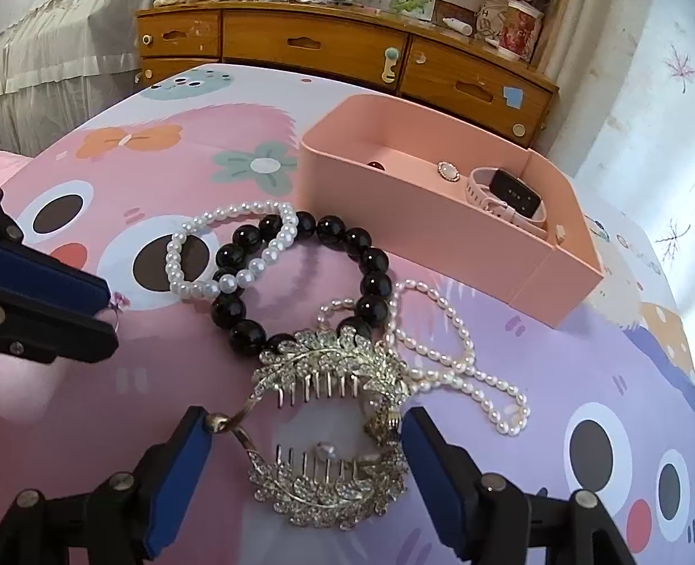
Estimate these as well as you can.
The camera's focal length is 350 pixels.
Comparing the wooden dresser near 334,52 with the silver rhinestone hair comb near 334,434, the object at greater depth is the wooden dresser.
The real-world distance between the silver rhinestone hair comb near 334,434 and the wooden dresser near 334,52 is approximately 84.5 centimeters.
The z-distance from the camera to the spot at pixel 253,489 is 10.2 centimeters.
